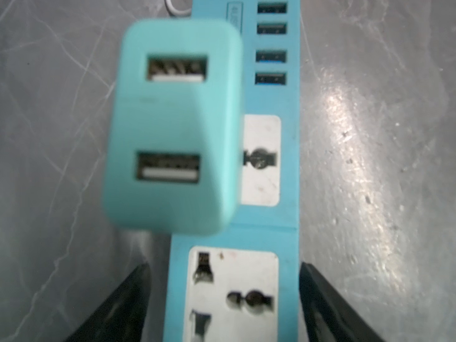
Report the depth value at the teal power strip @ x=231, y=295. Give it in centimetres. approx. 7.3 cm
